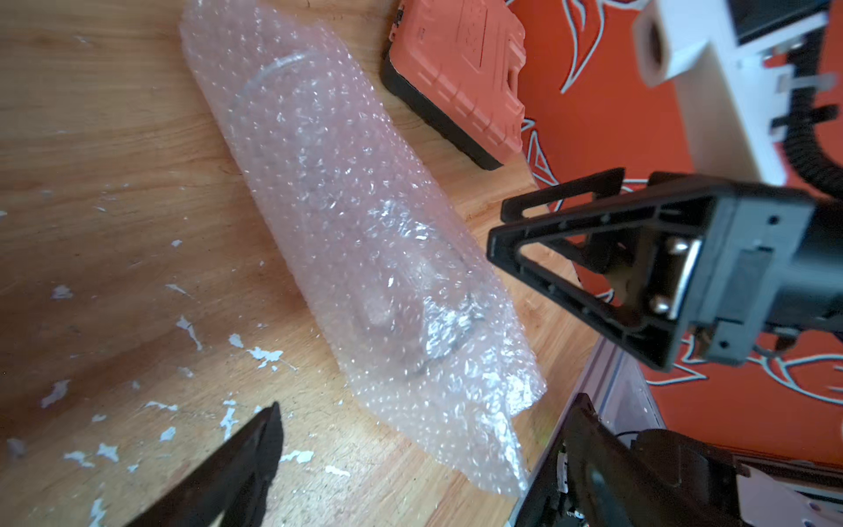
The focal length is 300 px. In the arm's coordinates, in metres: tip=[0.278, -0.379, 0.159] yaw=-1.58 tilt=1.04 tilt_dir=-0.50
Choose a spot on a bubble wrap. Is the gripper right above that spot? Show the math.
Bubble wrap: pixel (367, 214)
Spot straight below the gripper: (298, 404)
Offset right in the image ≈ 0.000 m
Offset up in the image ≈ 0.096 m
Image right, in the arm's axes = (cos(yaw), sin(yaw)) = (cos(-1.58), sin(-1.58)) = (-0.009, -1.000)
Image up, in the arm's axes = (-sin(yaw), cos(yaw)) = (1.000, -0.009)
Move = offset right × image right + offset up × image up = 0.000 × (-0.009, -1.000) + 0.096 × (1.000, -0.009) = (0.096, -0.001) m
New position = tip + move = (0.278, -0.379) + (0.096, -0.001) = (0.374, -0.380) m
Length of the move = √(0.096² + (-0.001)²) = 0.096 m
Lined up (within 0.02 m)? 0.096 ≥ 0.02, so no
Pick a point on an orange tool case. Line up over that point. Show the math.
Orange tool case: pixel (455, 57)
Spot straight below the gripper: (298, 404)
Offset right in the image ≈ 0.095 m
Offset up in the image ≈ 0.319 m
Image right, in the arm's axes = (cos(yaw), sin(yaw)) = (cos(-1.58), sin(-1.58)) = (-0.009, -1.000)
Image up, in the arm's axes = (-sin(yaw), cos(yaw)) = (1.000, -0.009)
Move = offset right × image right + offset up × image up = 0.095 × (-0.009, -1.000) + 0.319 × (1.000, -0.009) = (0.318, -0.098) m
New position = tip + move = (0.278, -0.379) + (0.318, -0.098) = (0.596, -0.477) m
Length of the move = √(0.318² + (-0.098)²) = 0.333 m
Lined up before the move (within 0.02 m)? 0.333 ≥ 0.02, so no
